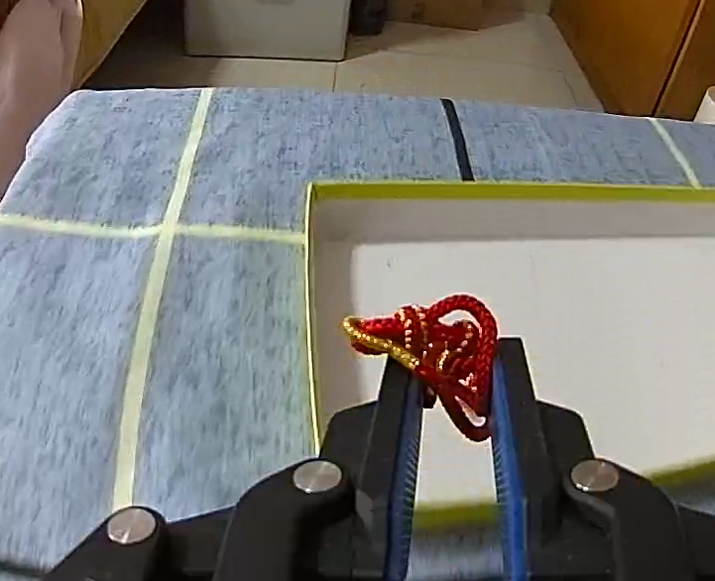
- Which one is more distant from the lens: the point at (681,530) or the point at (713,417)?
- The point at (713,417) sits farther back.
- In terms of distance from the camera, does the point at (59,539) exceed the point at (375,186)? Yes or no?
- no
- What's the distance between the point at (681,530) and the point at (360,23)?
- Just about 1538 mm.
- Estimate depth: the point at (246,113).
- 354 mm from the camera.
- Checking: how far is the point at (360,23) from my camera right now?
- 1432 mm or so.
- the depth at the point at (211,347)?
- Maybe 249 mm.
